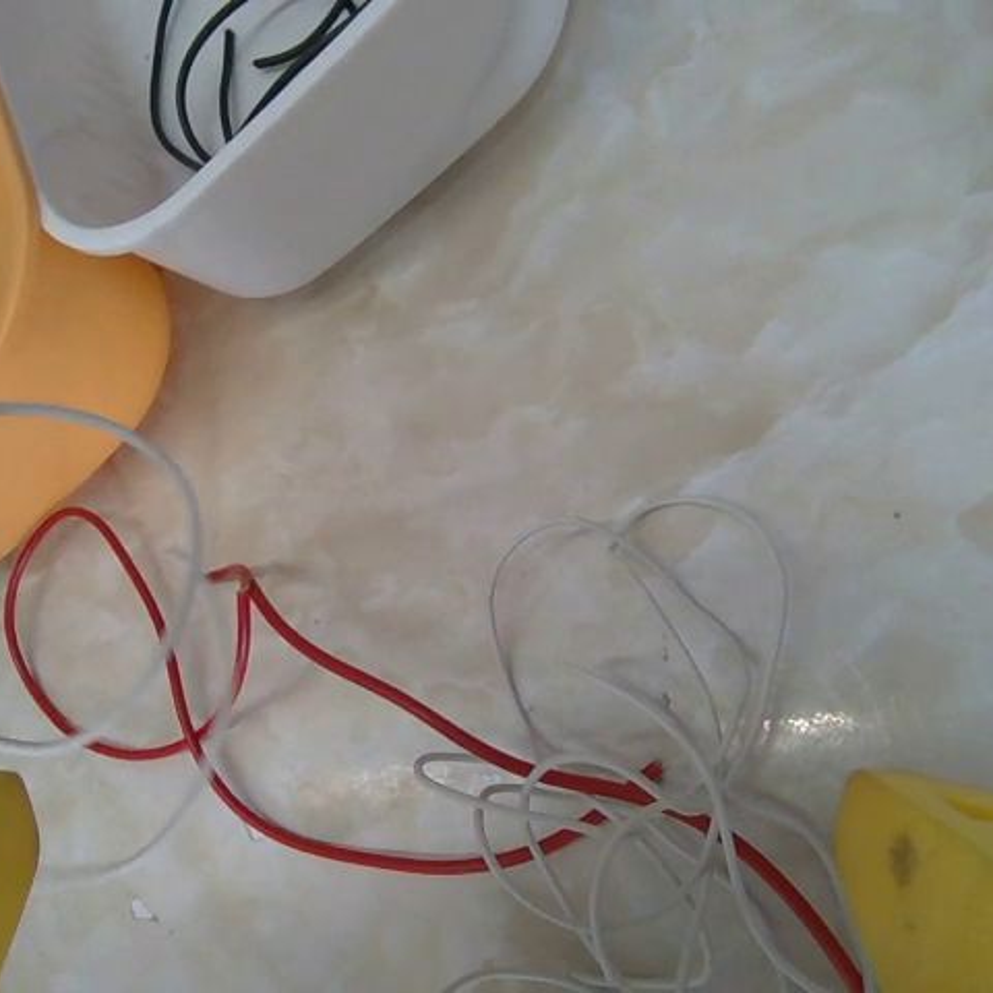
[request] Gripper aimed at the white oval plastic tray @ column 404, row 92, within 3 centimetres? Reply YES or NO.
[reply] NO
[request] After going 30 centimetres forward, am I still short of the white oval plastic tray? Reply YES or NO.
[reply] NO
